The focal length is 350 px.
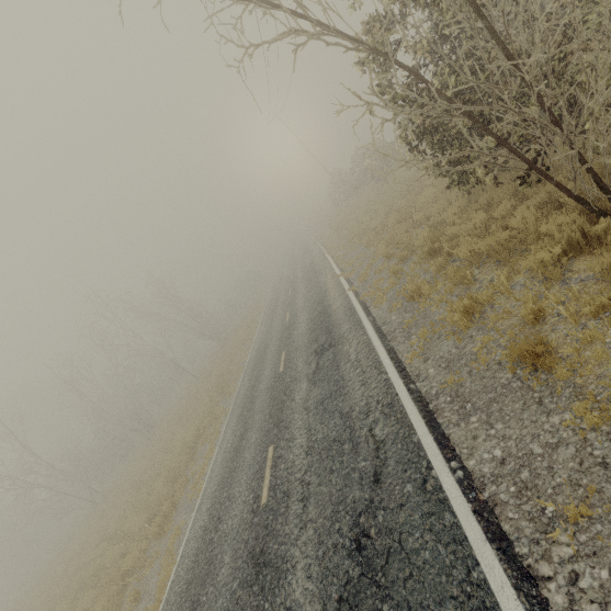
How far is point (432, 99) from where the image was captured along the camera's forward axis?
7.48m

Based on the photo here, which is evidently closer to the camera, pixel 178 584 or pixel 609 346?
pixel 609 346

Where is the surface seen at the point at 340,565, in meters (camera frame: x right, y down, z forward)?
(0.45, 3.34, 4.35)

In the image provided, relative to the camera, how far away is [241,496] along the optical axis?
8010 mm

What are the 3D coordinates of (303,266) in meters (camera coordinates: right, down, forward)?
(-0.14, -3.21, 29.25)

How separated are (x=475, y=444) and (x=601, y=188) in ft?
13.3

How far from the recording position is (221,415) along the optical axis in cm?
1642

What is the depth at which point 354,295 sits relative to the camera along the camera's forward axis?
40.9 ft

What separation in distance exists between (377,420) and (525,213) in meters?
4.76

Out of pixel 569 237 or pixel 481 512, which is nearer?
pixel 481 512

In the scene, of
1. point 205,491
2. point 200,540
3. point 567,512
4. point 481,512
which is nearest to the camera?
point 567,512

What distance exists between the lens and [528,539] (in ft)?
10.2

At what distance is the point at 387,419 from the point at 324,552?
2167mm

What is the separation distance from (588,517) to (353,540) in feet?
9.00

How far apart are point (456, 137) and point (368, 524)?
302 inches

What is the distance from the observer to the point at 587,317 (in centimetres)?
432

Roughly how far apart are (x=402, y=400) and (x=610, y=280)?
340 centimetres

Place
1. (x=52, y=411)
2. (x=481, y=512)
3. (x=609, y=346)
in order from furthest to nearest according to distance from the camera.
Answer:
(x=52, y=411) → (x=609, y=346) → (x=481, y=512)

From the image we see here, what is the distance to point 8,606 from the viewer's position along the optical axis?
89.5 ft

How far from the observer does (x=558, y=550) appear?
2871 mm

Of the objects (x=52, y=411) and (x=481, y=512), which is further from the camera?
(x=52, y=411)
